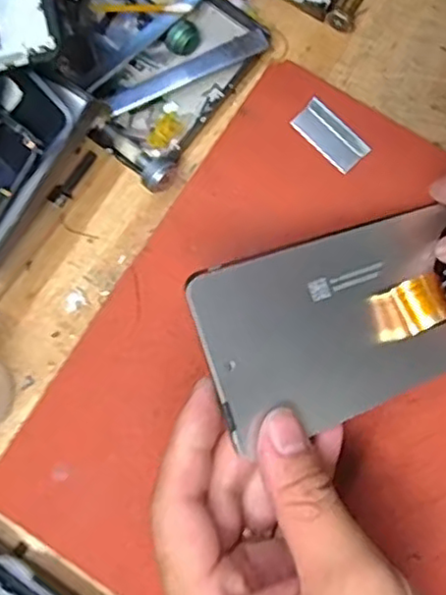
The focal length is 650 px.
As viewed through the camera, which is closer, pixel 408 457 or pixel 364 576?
pixel 364 576

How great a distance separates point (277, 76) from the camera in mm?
323

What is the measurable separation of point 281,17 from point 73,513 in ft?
0.859

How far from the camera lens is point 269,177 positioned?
319 mm

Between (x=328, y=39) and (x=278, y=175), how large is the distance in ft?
0.261

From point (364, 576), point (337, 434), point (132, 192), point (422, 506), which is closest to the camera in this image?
point (364, 576)

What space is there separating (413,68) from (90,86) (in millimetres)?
167

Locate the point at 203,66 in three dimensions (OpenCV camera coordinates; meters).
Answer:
(-0.010, -0.115, 0.315)

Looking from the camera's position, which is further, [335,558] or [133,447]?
[133,447]

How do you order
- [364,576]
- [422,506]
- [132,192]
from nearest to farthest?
[364,576] → [422,506] → [132,192]

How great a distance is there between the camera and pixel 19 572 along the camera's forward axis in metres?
0.305

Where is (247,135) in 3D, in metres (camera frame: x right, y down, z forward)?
(0.012, -0.081, 0.319)

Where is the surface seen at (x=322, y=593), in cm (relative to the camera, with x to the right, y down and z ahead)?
(3.2, 9.4, 21.7)

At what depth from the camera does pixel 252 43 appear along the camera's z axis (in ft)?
1.025

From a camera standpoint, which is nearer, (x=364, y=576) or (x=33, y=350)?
(x=364, y=576)

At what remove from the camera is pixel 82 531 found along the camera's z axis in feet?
1.012

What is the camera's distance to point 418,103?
320 mm

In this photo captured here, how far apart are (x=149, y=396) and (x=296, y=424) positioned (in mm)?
90

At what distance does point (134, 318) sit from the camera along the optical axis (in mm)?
315

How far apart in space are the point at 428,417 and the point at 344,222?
10.0cm

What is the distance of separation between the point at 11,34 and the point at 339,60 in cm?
16.6

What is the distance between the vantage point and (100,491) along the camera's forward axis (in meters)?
0.308

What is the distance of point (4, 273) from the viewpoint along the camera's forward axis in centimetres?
31.9
